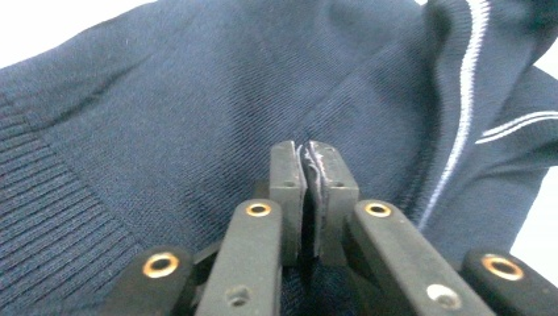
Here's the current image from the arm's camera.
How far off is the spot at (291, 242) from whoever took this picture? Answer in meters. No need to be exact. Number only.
0.08
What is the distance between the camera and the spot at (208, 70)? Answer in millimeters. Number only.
168
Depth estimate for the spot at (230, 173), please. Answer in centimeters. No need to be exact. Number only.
13
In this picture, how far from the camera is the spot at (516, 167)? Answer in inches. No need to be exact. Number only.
6
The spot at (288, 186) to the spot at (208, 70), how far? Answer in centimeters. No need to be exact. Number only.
11
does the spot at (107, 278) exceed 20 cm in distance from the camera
no
